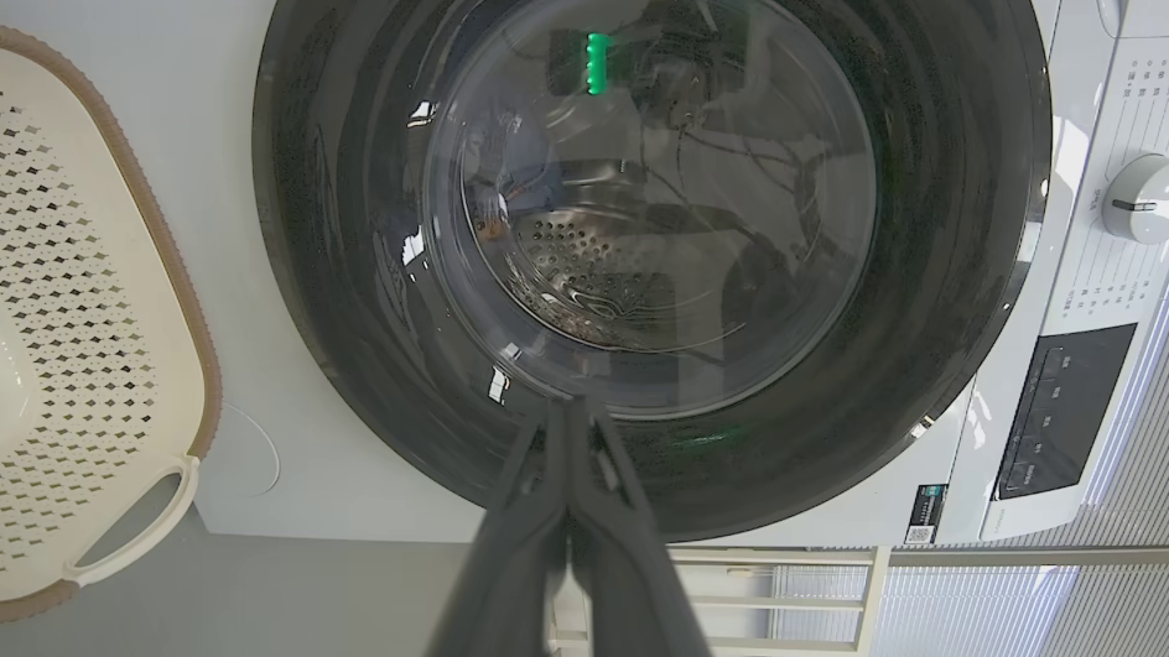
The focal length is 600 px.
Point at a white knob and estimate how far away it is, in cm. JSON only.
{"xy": [1149, 198], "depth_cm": 32.0}
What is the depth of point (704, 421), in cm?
41.8
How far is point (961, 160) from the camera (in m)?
0.316
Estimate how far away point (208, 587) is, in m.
0.567
